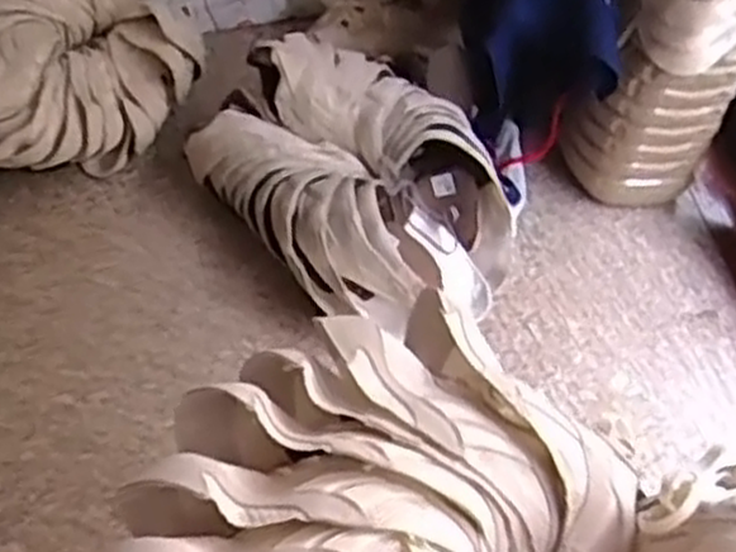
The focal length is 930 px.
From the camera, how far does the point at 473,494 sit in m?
0.535

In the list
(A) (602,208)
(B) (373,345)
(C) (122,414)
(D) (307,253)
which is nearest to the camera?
(B) (373,345)

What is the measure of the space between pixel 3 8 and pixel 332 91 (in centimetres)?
44.1

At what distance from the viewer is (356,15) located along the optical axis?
4.894 feet

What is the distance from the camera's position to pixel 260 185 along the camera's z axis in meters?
1.172

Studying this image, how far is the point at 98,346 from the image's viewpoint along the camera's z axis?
3.555 feet

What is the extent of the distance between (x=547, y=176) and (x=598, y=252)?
0.542ft

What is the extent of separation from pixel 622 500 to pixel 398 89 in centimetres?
75.7

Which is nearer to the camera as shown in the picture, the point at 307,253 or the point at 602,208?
the point at 307,253

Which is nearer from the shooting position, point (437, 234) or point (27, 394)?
point (27, 394)

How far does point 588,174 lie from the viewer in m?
1.369

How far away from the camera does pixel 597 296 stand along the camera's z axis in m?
1.240

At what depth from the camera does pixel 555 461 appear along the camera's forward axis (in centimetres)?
56.0

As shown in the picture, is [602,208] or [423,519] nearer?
[423,519]

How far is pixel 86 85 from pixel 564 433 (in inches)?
34.93

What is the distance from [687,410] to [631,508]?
0.594 m

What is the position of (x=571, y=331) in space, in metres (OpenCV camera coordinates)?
(0.259, 0.070, 1.193)

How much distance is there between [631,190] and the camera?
136.3 centimetres

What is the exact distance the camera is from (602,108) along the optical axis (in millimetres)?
1279

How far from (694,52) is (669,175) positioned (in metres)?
0.242

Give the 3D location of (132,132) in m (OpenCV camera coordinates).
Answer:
(-0.321, -0.196, 1.267)

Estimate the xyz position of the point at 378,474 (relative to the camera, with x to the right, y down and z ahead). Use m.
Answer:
(0.006, 0.110, 0.518)

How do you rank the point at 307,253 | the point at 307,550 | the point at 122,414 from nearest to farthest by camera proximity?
the point at 307,550 → the point at 122,414 → the point at 307,253
